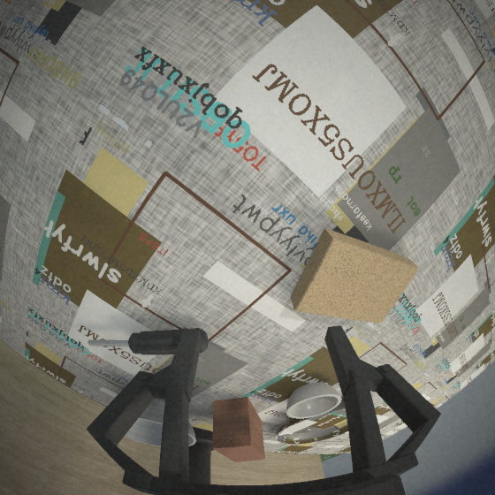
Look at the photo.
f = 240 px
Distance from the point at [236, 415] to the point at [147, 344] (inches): 5.5 inches
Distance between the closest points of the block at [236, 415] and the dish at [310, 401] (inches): 1.6 inches
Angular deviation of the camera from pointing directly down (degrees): 28°
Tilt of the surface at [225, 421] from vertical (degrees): 0°
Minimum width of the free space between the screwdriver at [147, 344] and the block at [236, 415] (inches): 4.5 inches
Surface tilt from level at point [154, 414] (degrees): 72°
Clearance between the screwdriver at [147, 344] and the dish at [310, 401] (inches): 4.9 inches
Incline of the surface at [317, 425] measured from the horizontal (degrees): 0°
